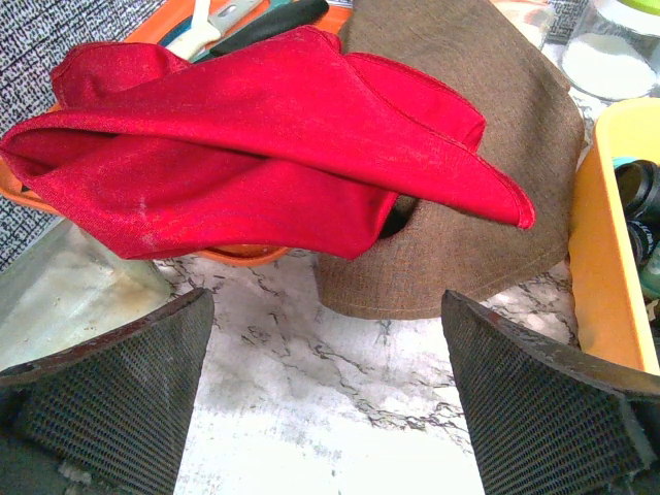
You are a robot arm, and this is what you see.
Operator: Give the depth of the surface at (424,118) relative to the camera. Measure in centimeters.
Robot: 26.1 cm
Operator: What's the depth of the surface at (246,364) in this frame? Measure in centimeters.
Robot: 21.2 cm
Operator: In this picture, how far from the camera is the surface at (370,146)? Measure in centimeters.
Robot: 20.0 cm
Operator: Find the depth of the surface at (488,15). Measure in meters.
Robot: 0.293 m
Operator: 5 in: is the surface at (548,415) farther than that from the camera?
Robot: no
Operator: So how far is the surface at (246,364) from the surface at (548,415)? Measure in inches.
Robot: 6.5 in
